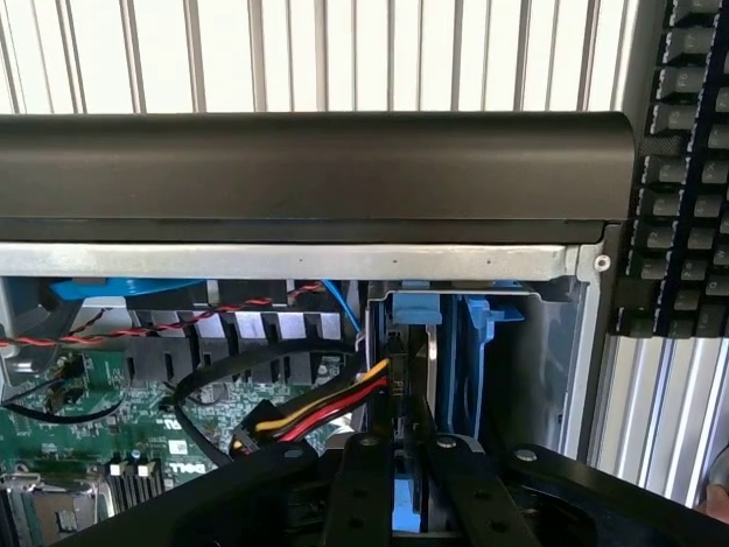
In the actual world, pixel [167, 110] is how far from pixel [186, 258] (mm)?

Around 202 millimetres, point to point.

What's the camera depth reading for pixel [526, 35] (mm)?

It's 283 millimetres away.

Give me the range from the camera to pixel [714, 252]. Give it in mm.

Estimated at 272 millimetres.

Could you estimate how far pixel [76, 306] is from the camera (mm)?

Maybe 195 millimetres.

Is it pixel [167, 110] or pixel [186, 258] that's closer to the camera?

Pixel [186, 258], by the look of it.

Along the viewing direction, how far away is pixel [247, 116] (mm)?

It's 138 millimetres away.

